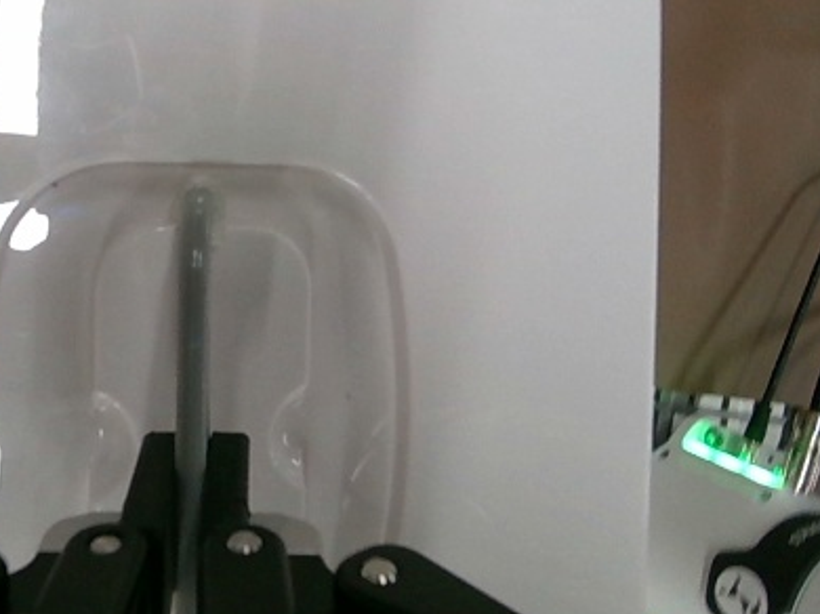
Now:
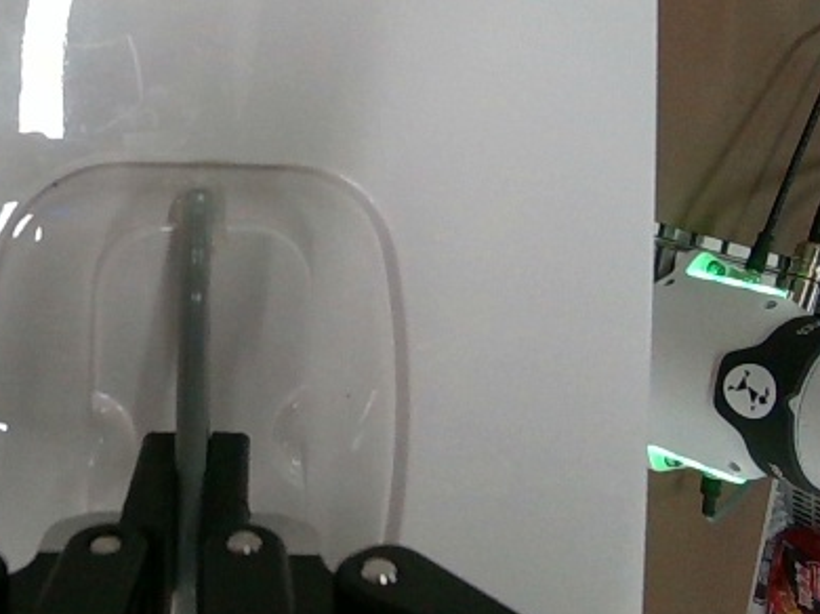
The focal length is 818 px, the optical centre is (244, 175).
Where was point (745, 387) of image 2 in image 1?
[737, 594]
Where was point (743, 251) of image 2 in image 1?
[746, 404]
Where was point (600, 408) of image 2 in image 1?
out of view
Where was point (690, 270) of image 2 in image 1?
[686, 441]
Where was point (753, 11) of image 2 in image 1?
[751, 165]
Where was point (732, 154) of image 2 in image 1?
[731, 310]
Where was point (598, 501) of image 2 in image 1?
out of view
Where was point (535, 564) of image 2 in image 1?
out of view
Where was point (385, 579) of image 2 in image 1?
on the gripper
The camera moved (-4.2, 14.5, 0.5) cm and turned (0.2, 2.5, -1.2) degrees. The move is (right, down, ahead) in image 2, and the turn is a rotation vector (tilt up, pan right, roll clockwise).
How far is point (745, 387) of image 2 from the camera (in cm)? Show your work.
Same point in image 1: (737, 594)
Lens distortion: small
Without the rotation = (737, 594) rotated by (-0.2, -2.5, 1.2) degrees = (682, 597)
Parallax in y = 597 − 387 = 210 px
Pixels from centre = 597 − 175 = 422 px
Depth = (focal length × move down − pixels from centre × move ahead) ÷ parallax = (818 × 14.5 − 422 × 0.5) ÷ 210 = (11861 − 211) ÷ 210 = 11650 ÷ 210 = 55.5 cm
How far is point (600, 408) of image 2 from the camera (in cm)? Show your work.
Same point in image 1: out of view, so can't triangulate
Depth by eye ≈ 20.2 cm
